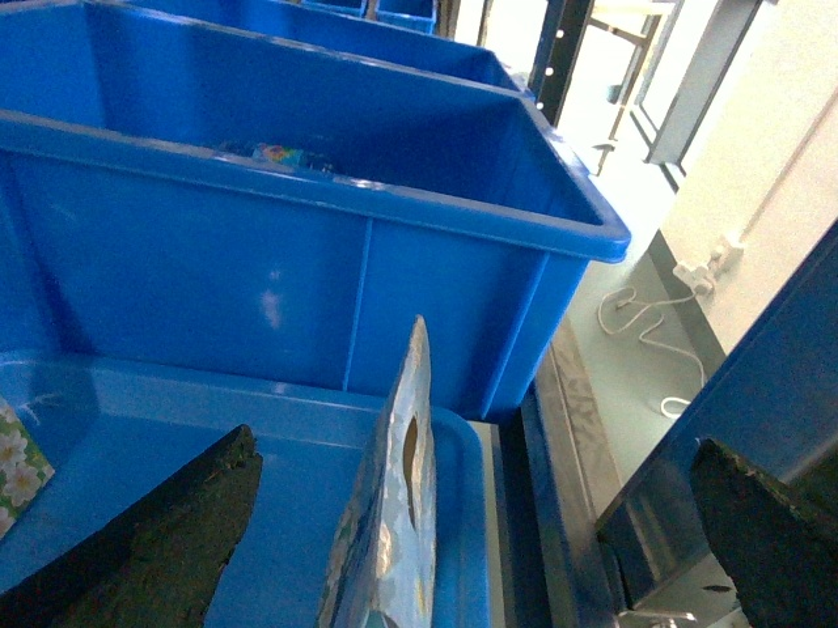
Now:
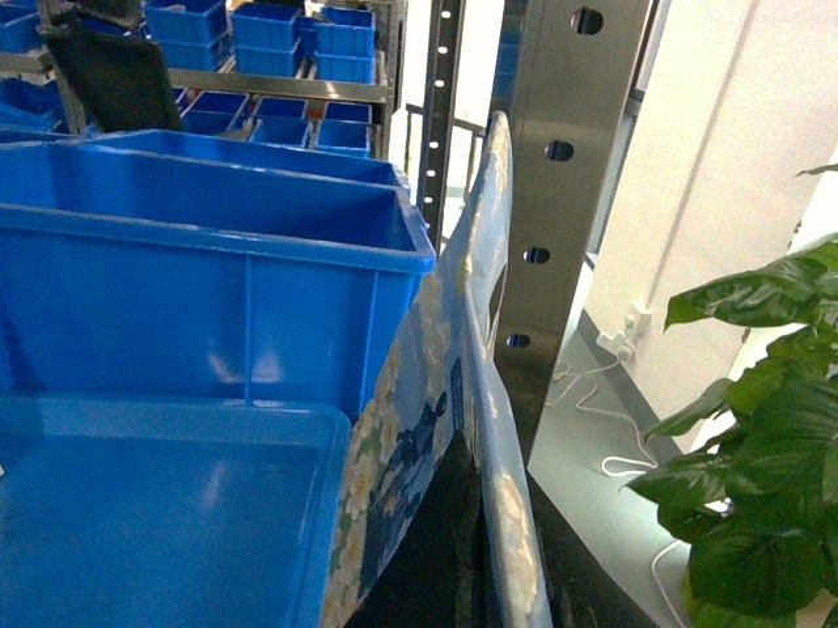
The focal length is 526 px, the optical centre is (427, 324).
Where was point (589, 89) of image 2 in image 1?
out of view
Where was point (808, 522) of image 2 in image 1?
out of view
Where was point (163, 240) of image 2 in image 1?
[252, 186]
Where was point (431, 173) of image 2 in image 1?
[548, 72]
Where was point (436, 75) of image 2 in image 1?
out of view
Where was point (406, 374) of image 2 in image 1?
moved
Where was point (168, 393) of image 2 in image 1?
[247, 371]
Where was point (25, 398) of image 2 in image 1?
[75, 367]
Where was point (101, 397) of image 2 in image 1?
[166, 371]
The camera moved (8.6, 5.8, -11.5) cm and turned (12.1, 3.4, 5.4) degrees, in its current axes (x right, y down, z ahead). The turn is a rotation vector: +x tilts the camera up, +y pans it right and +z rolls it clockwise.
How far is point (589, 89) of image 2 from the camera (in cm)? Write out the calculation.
Match in image 1: out of view, so can't triangulate
Depth by eye ≈ 21.6 cm
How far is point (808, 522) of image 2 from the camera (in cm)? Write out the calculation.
Match in image 1: out of view, so can't triangulate
Depth by eye ≈ 80.0 cm
